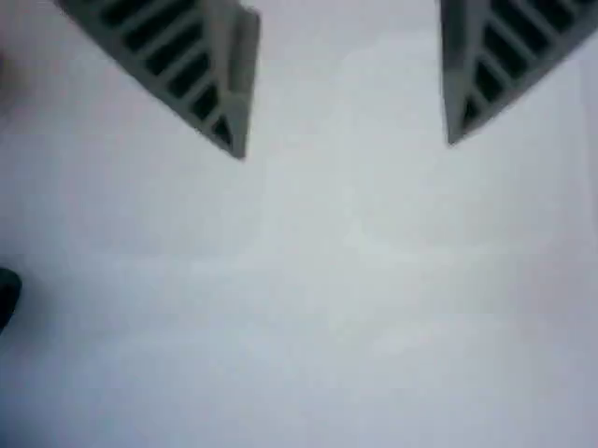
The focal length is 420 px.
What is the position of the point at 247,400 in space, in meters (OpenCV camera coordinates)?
(-0.021, 0.092, 0.214)

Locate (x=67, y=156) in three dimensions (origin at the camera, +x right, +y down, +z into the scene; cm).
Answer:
(-10.8, -3.1, 20.9)

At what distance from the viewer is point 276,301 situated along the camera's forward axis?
0.700 feet

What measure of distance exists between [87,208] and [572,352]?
0.255 m

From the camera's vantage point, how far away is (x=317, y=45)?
211 millimetres

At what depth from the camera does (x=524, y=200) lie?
216 millimetres

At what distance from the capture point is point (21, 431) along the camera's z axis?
0.212 m

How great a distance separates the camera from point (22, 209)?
0.209m

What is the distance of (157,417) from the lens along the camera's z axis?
213 mm

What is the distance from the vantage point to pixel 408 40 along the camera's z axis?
213 millimetres

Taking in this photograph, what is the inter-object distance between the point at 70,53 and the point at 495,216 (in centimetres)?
22.5

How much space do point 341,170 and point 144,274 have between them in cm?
11.1

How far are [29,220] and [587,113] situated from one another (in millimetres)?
284

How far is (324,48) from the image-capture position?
0.694 ft

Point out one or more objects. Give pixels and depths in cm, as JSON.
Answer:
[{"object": "white sheet", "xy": [328, 308], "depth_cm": 21.4}]
